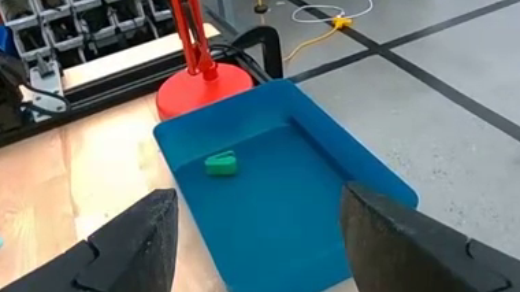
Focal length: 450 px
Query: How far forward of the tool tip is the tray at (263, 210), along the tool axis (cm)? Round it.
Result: 33
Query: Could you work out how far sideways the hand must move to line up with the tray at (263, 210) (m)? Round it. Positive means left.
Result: -0.04
